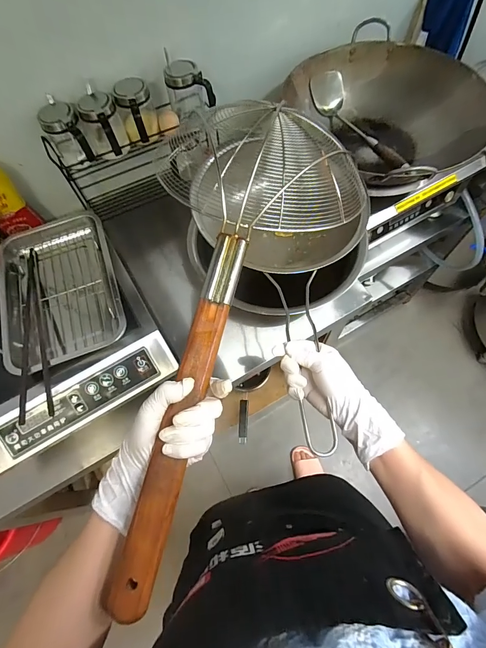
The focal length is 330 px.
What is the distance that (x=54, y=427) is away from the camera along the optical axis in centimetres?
56.3

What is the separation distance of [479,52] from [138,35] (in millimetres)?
1036

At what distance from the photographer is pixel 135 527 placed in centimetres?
29.2

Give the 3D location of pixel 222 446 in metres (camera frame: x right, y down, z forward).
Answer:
(-0.079, 0.469, 1.268)

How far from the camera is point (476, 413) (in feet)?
4.282

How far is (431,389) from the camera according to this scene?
1.352 m

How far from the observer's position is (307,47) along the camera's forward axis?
3.418ft

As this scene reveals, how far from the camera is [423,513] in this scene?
34.5cm

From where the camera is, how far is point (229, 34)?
39.73 inches

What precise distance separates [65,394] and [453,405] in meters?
1.393

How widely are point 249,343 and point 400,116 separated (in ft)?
2.291

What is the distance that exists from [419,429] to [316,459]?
0.428m

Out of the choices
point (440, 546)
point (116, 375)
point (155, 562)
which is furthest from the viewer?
point (116, 375)

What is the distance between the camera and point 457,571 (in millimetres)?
313

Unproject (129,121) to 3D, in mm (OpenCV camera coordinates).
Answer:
(-249, -443, 722)

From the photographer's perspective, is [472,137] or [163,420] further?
[472,137]

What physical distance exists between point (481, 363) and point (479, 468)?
40.8cm

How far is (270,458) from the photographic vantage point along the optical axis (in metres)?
1.317

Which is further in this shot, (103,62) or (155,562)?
(103,62)

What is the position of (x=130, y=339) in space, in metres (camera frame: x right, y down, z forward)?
(-0.206, 0.028, 0.603)

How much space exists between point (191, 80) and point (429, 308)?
1.320m

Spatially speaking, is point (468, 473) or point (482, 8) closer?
point (482, 8)

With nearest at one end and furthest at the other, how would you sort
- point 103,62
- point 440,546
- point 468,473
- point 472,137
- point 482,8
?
point 440,546
point 472,137
point 103,62
point 482,8
point 468,473
